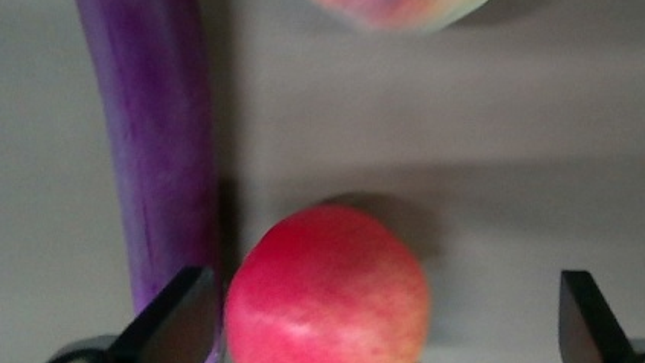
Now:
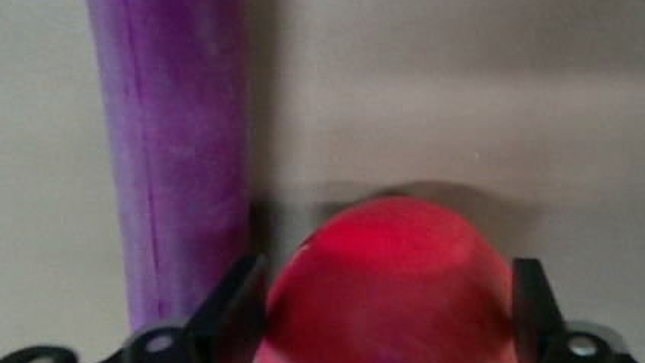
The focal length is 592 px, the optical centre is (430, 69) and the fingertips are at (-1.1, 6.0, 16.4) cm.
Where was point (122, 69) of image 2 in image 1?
[121, 121]
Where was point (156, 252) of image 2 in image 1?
[149, 248]
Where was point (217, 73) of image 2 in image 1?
[188, 120]
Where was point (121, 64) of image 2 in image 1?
[120, 118]
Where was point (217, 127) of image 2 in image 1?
[191, 157]
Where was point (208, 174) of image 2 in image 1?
[185, 191]
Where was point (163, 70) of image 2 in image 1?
[150, 122]
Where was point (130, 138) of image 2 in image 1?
[129, 167]
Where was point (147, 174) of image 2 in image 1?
[141, 193]
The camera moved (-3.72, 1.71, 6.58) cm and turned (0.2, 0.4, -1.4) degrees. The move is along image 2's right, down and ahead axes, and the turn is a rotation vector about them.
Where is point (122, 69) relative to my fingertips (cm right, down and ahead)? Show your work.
Same point in image 1: (121, 121)
Lens distortion: small
Without the rotation = (121, 121) rotated by (-0.2, -0.4, 1.4) degrees = (114, 116)
Shift in y = 116 - 69 = 47 px
Pixels from centre = 116 - 69 = 47 px
Depth = (focal length · move down - pixels from centre · move ahead) / shift = (592 · 1.71 - 47 · 6.58) / 47 = (1012.32 - 309.26) / 47 = 703.06 / 47 = 15.0 cm
Right of the camera = (x - centre x) · depth / focal length = (122 - 430) · 15.0 / 592 = -7.8 cm
Down from the camera = (y - centre y) · depth / focal length = (69 - 69) · 15.0 / 592 = 0.0 cm
From the fingertips = (right, down, depth) - fingertips = (-7.8, 0.0, 15.0) - (-1.1, 6.0, 16.4) = (-6.7, -6.0, -1.4) cm
Between the fingers? no
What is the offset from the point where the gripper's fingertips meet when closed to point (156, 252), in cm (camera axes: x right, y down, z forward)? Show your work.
Same point in image 1: (149, 248)
Lens distortion: small
Without the rotation = (149, 248) rotated by (-0.2, -0.4, 1.4) degrees = (139, 244)
Shift in x = 139 - 156 = -17 px
Pixels from centre = 139 - 430 = -291 px
Depth = (focal length · move right - pixels from centre · move ahead) / shift = (592 · (-3.72) - (-291) · 6.58) / (-17) = (-2202.24 - (-1914.78)) / (-17) = -287.46 / (-17) = 16.9 cm
Right of the camera = (x - centre x) · depth / focal length = (156 - 430) · 16.9 / 592 = -7.8 cm
Down from the camera = (y - centre y) · depth / focal length = (252 - 69) · 16.9 / 592 = 5.2 cm
From the fingertips = (right, down, depth) - fingertips = (-7.8, 5.2, 16.9) - (-1.1, 6.0, 16.4) = (-6.7, -0.8, 0.5) cm
Between the fingers? no
